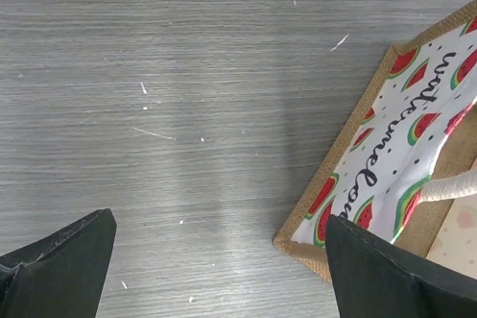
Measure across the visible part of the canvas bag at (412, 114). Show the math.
True size ≈ 12.6 cm
Opposite edges: (369, 83), (473, 159)
Size in pixels = sqrt((473 - 369)^2 + (159 - 83)^2) = 129 px
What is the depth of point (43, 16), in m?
0.314
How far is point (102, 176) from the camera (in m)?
0.313
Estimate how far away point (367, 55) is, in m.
0.353
